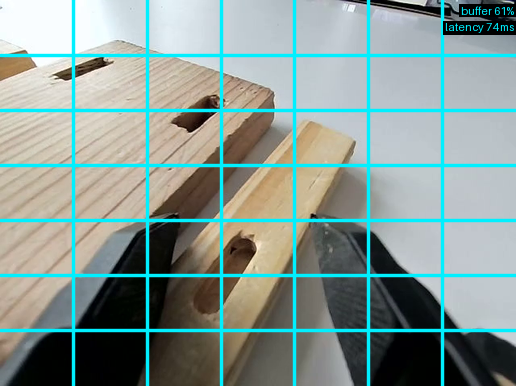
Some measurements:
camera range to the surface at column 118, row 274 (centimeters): 6.0
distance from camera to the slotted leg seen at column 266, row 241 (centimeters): 9.6
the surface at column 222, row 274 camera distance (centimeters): 9.1
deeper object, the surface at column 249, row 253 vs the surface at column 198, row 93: surface at column 198, row 93
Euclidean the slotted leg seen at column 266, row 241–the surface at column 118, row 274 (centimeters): 5.2
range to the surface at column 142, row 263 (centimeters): 7.0
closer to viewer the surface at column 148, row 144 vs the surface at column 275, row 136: surface at column 148, row 144
